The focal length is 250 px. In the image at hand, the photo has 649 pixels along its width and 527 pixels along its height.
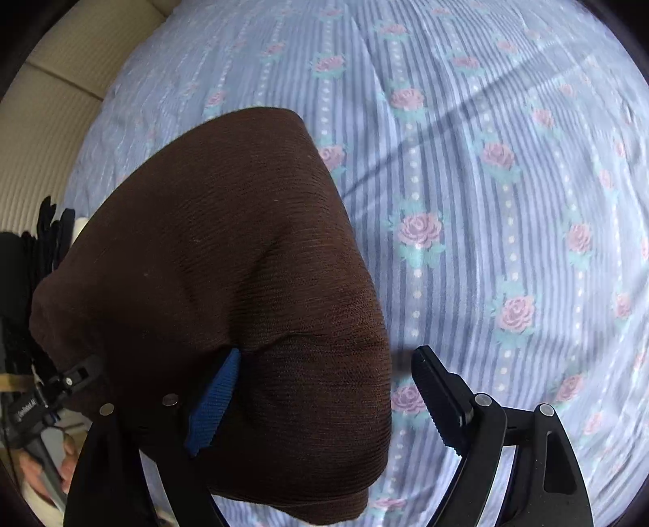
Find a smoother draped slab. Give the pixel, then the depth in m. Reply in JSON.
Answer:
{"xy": [227, 284], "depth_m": 0.101}

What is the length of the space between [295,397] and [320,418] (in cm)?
1.3

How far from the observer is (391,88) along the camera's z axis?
122 millimetres

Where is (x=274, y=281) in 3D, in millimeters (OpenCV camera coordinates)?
(-21, 1, 97)

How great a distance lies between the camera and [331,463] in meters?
0.081

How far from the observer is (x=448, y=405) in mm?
69

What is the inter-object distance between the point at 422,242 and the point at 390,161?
48mm

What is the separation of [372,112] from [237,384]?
16.7 cm

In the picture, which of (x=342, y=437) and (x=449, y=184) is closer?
(x=342, y=437)

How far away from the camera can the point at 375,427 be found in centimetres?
8.9

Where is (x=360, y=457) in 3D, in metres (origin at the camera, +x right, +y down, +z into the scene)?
(0.014, 0.074, 0.084)

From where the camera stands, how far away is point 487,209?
108 mm

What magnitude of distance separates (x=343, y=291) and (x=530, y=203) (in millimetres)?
115

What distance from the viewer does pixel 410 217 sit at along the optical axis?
4.67 inches

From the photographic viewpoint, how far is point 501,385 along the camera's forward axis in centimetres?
10.0

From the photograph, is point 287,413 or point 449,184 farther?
point 449,184

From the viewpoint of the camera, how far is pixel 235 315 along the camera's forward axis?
4.07 inches

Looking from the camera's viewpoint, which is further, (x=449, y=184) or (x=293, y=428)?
(x=449, y=184)
